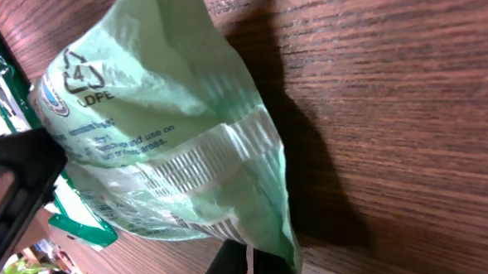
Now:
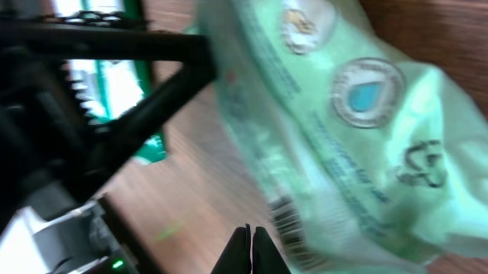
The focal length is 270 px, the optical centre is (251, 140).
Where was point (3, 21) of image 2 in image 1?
moved
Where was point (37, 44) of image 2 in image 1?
moved
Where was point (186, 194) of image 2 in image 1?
[146, 265]
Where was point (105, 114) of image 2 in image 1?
[60, 212]
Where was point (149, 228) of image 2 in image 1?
out of view
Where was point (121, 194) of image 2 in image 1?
out of view
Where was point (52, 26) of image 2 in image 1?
moved
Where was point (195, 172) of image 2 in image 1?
[141, 244]
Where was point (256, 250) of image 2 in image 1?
on the gripper
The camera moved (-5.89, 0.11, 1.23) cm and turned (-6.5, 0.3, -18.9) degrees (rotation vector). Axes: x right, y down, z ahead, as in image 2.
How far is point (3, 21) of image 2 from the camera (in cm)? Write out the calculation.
Same point in image 1: it moved, so can't triangulate
Depth by eye ~ 7.3 cm
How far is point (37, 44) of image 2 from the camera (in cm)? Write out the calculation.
Same point in image 1: it moved, so can't triangulate
Depth by eye ~ 7.7 cm
